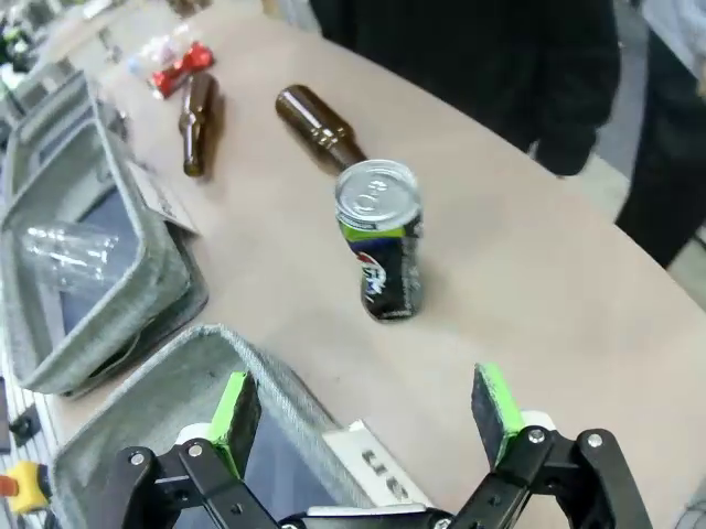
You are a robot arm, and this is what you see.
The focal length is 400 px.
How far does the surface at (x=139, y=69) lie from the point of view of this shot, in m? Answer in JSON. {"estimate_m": 0.667}
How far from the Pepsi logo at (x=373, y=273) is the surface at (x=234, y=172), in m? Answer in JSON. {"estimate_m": 0.270}
